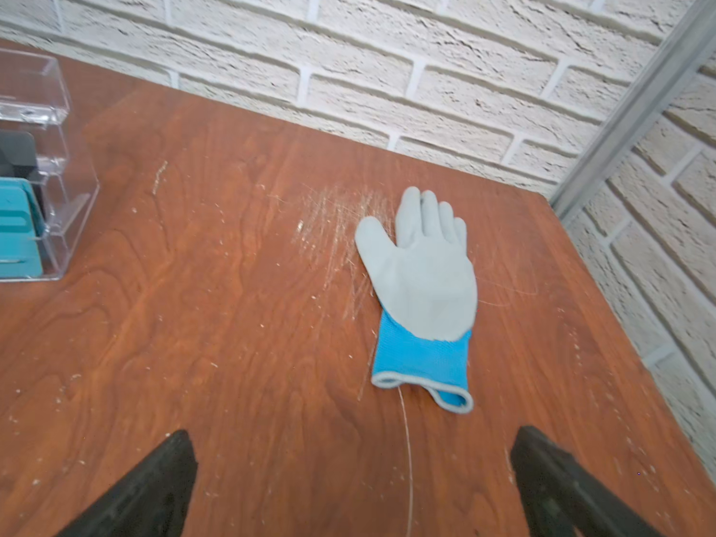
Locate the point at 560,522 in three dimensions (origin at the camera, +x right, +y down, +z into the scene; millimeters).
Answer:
(50, 59, 82)

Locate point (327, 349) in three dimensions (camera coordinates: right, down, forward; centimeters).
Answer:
(-2.3, 5.5, 23.9)

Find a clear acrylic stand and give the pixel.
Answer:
[52,165]

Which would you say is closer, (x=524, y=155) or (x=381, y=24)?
(x=381, y=24)

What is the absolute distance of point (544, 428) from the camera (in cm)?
24.2

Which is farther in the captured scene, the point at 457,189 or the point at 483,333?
the point at 457,189

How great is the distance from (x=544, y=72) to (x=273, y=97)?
1.179 feet

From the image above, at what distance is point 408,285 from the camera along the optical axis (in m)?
0.284

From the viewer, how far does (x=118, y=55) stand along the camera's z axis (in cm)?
41.7

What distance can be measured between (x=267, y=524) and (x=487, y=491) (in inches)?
5.21

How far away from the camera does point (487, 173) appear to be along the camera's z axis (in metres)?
0.506

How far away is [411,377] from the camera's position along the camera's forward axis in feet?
0.732

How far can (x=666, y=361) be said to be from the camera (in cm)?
34.5

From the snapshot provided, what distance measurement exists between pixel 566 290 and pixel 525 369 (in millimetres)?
138

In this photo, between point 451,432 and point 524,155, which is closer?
point 451,432

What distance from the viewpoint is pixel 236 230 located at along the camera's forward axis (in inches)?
11.50

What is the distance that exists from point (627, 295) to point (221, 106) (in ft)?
1.864

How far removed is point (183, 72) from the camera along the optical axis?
0.427 meters
